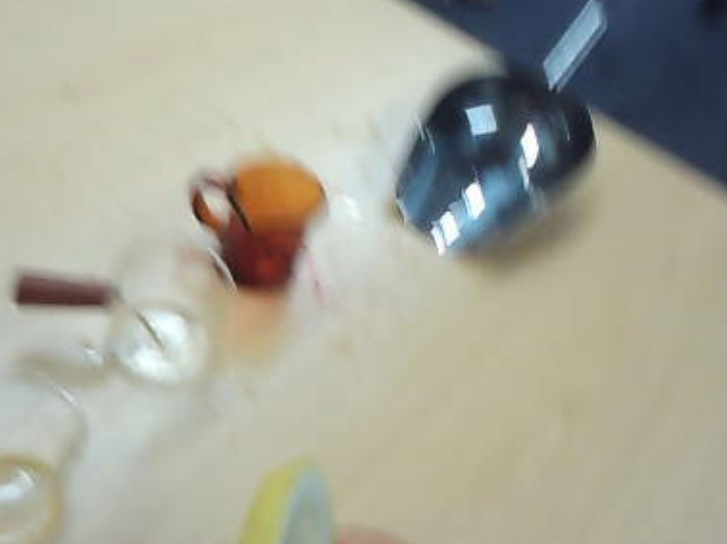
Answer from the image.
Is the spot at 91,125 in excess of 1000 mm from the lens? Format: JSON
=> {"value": false}
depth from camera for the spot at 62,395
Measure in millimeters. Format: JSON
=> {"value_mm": 438}
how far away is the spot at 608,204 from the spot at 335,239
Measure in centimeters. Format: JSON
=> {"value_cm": 23.4}
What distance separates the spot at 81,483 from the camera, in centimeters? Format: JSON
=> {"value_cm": 40.9}
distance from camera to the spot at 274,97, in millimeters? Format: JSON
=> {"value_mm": 659}
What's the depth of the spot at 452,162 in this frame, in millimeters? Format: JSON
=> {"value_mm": 625}
